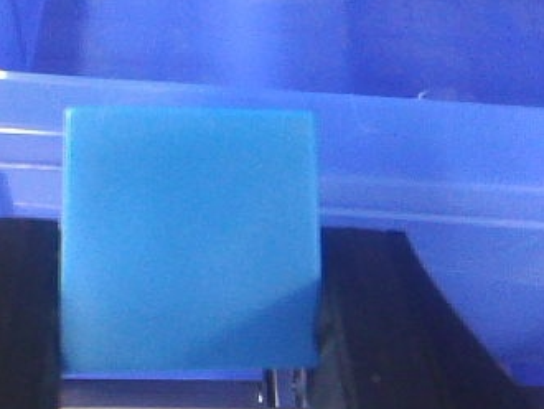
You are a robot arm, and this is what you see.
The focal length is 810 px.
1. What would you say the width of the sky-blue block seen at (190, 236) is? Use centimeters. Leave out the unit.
3.3
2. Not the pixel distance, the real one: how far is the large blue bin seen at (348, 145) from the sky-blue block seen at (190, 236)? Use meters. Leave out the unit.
0.082
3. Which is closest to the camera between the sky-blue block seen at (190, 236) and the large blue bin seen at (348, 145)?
sky-blue block
